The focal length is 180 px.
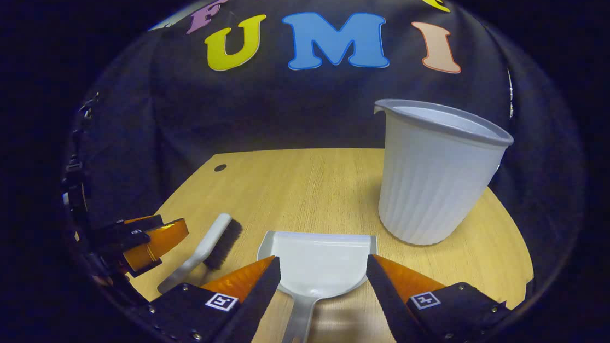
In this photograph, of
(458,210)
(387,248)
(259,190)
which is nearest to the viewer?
(458,210)

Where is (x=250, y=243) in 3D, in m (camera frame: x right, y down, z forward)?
(-0.115, 0.161, 0.317)

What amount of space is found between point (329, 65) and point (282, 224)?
604mm

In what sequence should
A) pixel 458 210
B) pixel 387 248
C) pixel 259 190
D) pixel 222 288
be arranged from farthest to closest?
1. pixel 259 190
2. pixel 387 248
3. pixel 458 210
4. pixel 222 288

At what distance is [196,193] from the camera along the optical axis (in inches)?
19.70

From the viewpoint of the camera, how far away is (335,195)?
0.416 metres

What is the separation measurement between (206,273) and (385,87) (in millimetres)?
825

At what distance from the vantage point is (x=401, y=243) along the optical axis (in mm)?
266

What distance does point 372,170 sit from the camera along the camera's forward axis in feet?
1.601

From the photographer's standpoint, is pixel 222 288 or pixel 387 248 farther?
pixel 387 248

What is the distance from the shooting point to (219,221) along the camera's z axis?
30.8 cm

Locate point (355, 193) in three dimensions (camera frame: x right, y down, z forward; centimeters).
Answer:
(12.2, 6.1, 41.0)

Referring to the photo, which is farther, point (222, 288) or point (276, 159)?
point (276, 159)

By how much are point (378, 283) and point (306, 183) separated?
385 mm

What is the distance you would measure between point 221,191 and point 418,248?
534 millimetres

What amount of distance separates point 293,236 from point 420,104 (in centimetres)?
39.3

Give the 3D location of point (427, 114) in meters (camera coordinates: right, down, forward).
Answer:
(0.244, -0.142, 0.277)

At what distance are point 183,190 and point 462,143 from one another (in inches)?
29.22

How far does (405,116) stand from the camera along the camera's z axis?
17.2 cm

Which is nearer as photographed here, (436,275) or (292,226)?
(436,275)

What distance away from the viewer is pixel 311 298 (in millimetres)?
194

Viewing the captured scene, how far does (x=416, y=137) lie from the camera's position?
0.567ft

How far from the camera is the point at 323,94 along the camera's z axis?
1.914 feet
